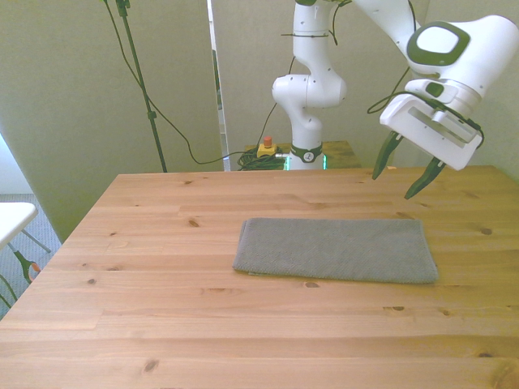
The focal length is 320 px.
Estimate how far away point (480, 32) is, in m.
0.570
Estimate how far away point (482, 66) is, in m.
0.564
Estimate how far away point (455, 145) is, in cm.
62.8
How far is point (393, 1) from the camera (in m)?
0.714
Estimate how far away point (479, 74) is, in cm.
56.9
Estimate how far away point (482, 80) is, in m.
0.572
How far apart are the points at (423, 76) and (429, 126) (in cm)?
12.5
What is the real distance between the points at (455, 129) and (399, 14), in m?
0.316
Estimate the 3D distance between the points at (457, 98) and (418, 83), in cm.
7.4
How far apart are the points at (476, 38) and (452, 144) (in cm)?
19.0
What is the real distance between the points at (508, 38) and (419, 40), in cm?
13.9
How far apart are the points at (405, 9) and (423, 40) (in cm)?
18.1
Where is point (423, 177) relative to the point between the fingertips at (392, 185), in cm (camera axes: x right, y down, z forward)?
5.7, -1.6, -1.3
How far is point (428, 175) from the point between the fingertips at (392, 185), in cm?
7.1
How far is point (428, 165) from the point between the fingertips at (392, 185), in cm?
8.0
